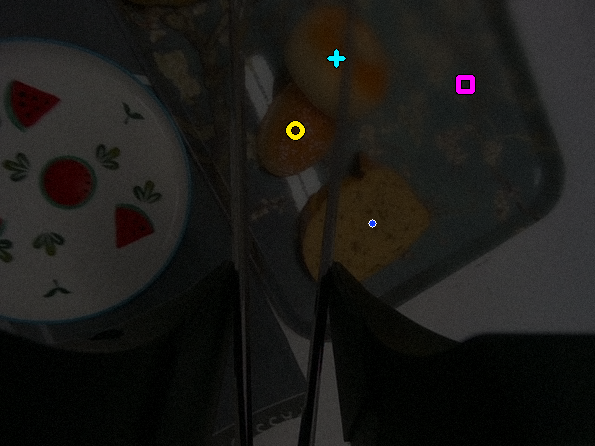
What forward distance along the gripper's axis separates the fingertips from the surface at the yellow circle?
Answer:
about 13.9 cm
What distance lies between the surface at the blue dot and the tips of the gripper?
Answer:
about 17.1 cm
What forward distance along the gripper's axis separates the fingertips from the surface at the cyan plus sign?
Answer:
about 15.6 cm
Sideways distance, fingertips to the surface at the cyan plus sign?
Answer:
right 3.1 cm
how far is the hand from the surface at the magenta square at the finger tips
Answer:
about 28.9 cm
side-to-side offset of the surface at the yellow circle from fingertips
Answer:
right 0.4 cm
